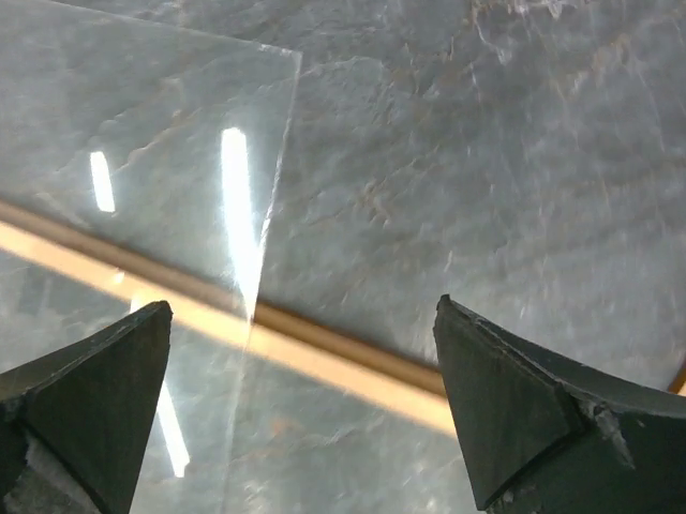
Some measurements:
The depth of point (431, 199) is 224 millimeters.
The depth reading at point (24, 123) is 248 millimeters.
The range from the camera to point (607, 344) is 228 millimeters.
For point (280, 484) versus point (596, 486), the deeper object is point (280, 484).
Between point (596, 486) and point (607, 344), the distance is 180 millimeters.
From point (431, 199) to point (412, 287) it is 45 millimeters.
